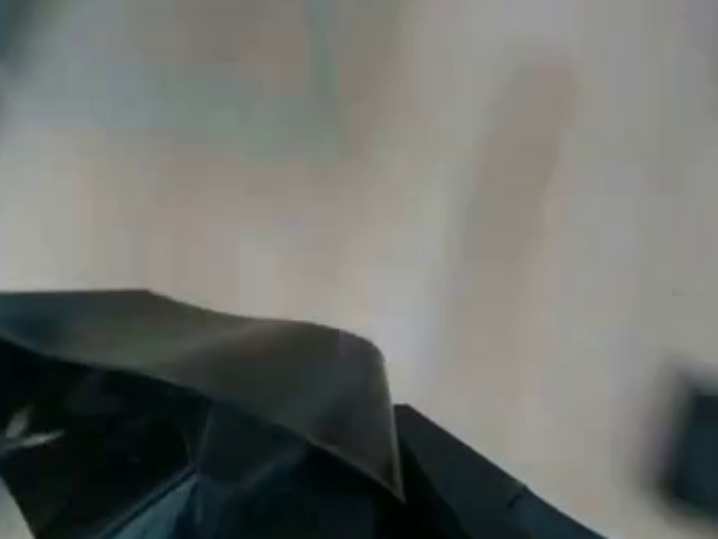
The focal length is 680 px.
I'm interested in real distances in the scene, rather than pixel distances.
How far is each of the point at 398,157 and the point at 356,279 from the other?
0.237ft

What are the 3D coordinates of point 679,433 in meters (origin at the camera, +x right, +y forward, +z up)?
(0.146, 0.314, -0.076)

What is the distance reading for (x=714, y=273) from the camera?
0.337 meters

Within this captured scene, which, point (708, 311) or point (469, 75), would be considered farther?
point (469, 75)

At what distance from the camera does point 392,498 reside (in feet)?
0.294

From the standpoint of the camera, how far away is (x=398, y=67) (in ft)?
1.271

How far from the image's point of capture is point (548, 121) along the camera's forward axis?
0.370 meters

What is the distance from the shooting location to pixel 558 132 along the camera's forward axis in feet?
1.205

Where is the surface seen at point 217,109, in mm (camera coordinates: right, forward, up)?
(-82, 388, 92)

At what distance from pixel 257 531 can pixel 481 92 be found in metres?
0.345

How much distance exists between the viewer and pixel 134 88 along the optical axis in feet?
1.304

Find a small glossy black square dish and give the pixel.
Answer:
(161,419)

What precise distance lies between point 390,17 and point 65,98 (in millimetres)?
198

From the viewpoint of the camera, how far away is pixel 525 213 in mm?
355

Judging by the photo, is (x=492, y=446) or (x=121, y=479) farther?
(x=492, y=446)

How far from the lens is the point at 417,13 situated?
0.398 metres

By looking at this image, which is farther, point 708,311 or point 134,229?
point 134,229

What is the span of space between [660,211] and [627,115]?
55mm
